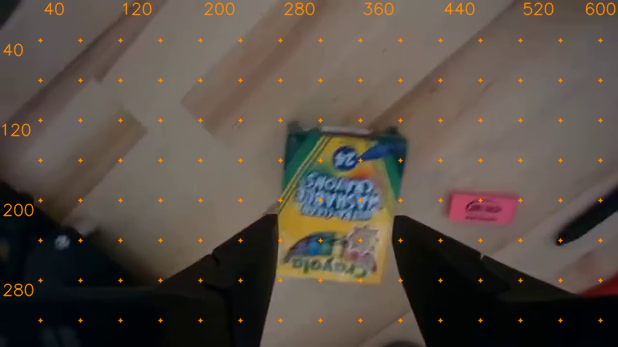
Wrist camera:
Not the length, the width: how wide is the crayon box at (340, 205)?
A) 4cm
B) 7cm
B) 7cm
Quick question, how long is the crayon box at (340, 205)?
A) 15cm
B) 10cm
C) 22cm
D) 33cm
B) 10cm
